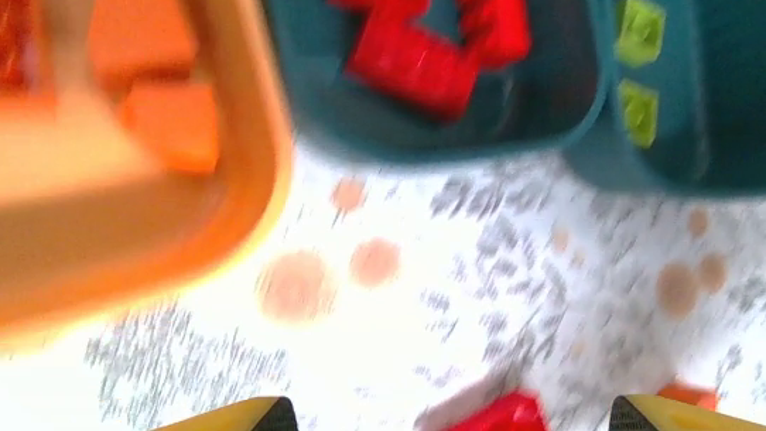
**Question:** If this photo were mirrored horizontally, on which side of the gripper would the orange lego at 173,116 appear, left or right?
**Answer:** right

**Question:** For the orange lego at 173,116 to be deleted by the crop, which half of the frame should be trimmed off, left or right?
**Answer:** left

